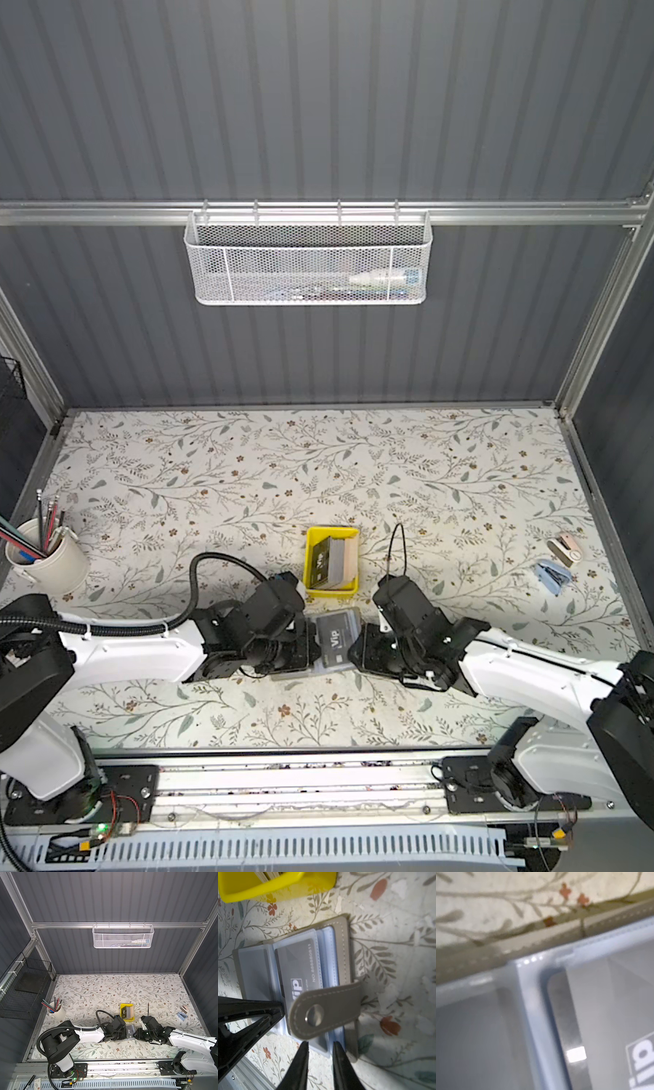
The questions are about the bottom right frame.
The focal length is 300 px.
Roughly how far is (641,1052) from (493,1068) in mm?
48

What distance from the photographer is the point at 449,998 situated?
0.066 meters

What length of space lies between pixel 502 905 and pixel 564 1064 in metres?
0.043

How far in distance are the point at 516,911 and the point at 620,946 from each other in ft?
0.101

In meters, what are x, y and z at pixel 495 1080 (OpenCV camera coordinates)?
(-0.011, 0.022, 0.072)

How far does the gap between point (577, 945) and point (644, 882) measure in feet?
0.132

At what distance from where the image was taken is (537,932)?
0.271ft

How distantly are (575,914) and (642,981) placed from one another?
28 mm

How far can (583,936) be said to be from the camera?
8.3 cm

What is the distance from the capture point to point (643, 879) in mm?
102

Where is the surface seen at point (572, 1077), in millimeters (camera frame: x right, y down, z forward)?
(8, 26, 83)

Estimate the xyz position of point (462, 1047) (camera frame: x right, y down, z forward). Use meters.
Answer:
(-0.018, 0.014, 0.068)

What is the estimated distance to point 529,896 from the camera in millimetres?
85

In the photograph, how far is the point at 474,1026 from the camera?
69mm

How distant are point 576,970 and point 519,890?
0.083 feet

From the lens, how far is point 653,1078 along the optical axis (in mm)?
97

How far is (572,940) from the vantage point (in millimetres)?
81

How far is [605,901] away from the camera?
0.096 m
